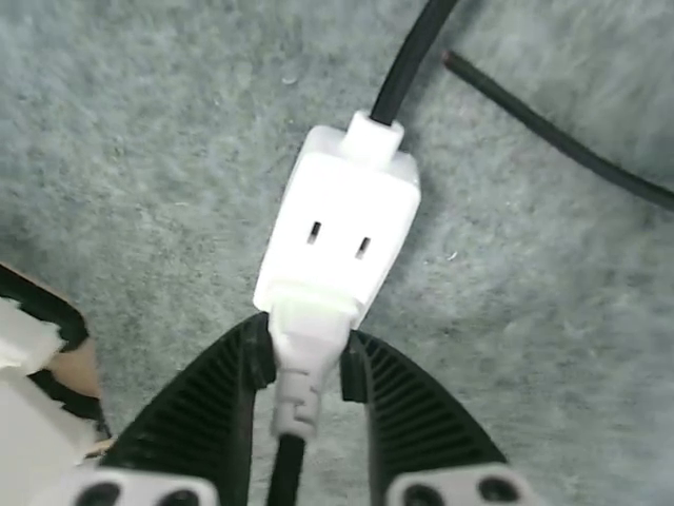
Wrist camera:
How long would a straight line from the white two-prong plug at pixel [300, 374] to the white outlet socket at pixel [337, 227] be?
1.4 inches
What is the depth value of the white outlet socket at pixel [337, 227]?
4.2 inches
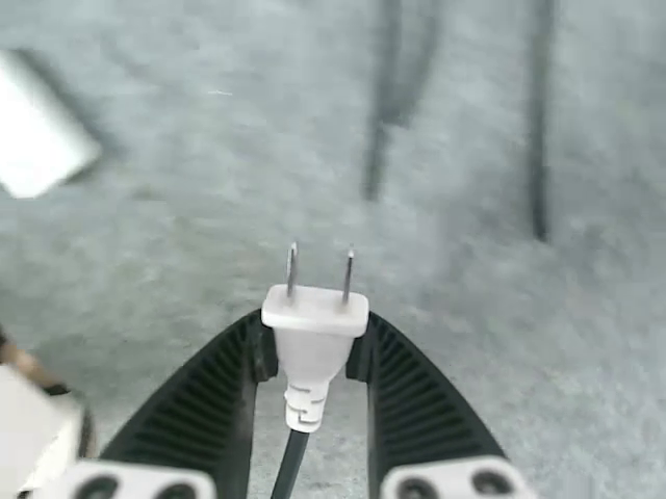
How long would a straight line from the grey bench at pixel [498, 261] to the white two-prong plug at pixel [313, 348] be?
5.4 inches
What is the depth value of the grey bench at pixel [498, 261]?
8.9 inches
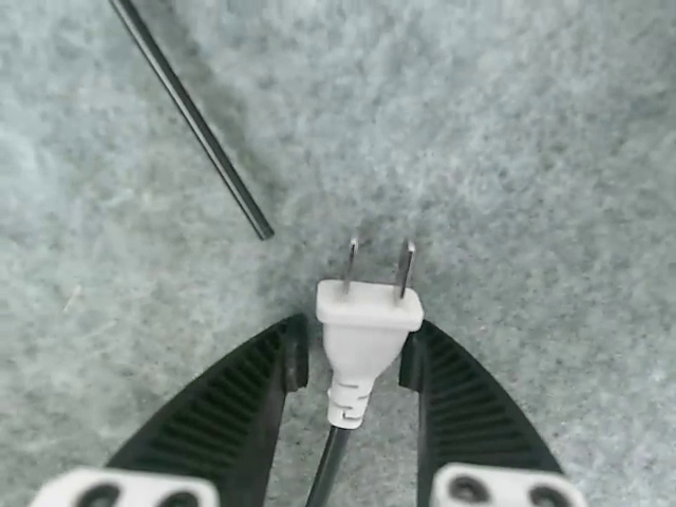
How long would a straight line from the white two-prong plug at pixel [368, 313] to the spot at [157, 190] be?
2.2 inches
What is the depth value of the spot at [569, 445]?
5.9 inches
